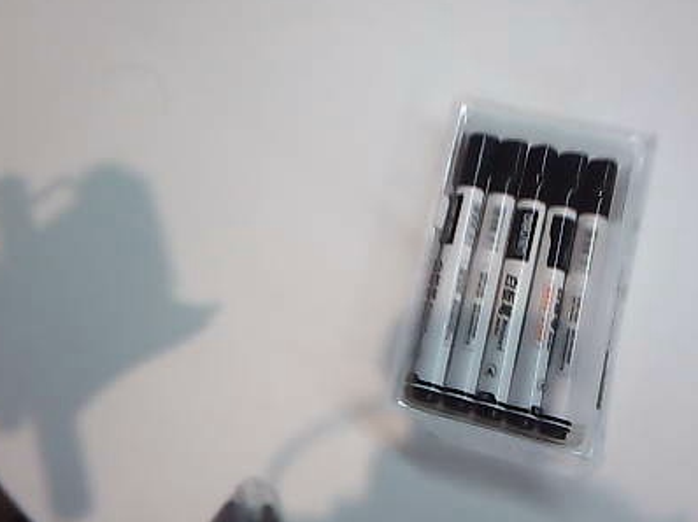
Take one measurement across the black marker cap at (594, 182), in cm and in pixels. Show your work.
Physical size ≈ 2.7 cm
Edge pixels: (590, 212), (598, 160)
Size in pixels = √((598 − 590)² + (212 − 160)²) = 53 px
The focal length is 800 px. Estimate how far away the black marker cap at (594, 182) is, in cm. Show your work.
Distance from the camera = focal length × physical size ÷ size in pixels = 800 × 2.7 ÷ 53 = 40.8 cm
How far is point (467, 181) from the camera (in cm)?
41.5
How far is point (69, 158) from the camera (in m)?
0.457
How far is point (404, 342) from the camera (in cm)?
41.1
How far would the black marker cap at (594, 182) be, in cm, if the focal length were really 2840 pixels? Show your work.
Distance from the camera = focal length × physical size ÷ size in pixels = 2840 × 2.7 ÷ 53 = 144.7 cm
